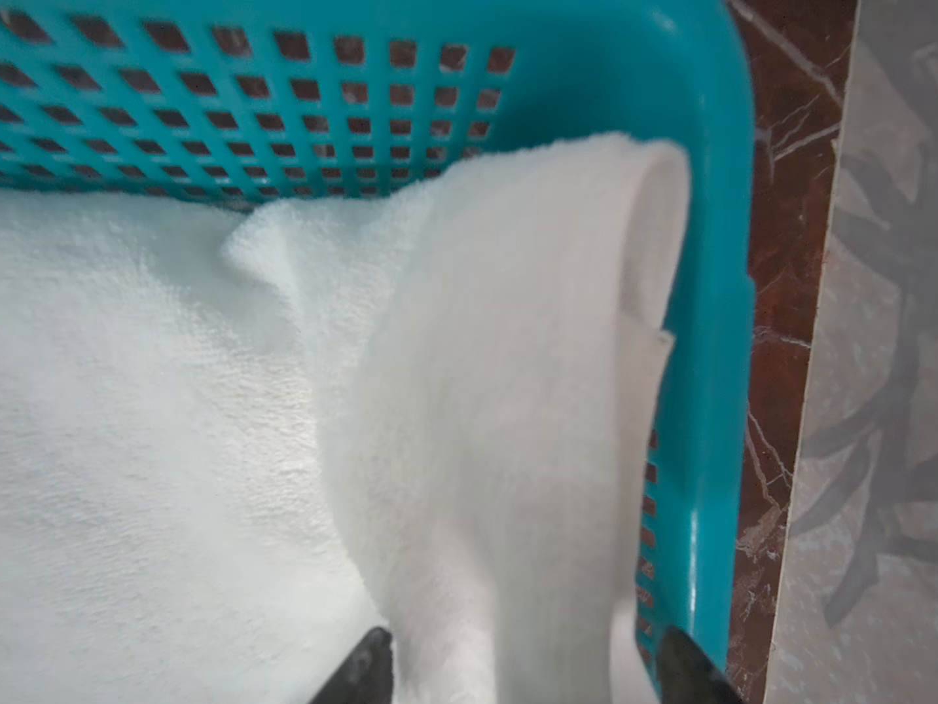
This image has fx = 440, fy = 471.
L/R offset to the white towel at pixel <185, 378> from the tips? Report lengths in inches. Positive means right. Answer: -4.2
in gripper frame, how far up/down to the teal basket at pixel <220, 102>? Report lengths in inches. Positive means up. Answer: 3.9
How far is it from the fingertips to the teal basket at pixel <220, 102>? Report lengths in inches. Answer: 5.5
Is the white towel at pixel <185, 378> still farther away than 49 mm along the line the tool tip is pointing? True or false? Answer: true
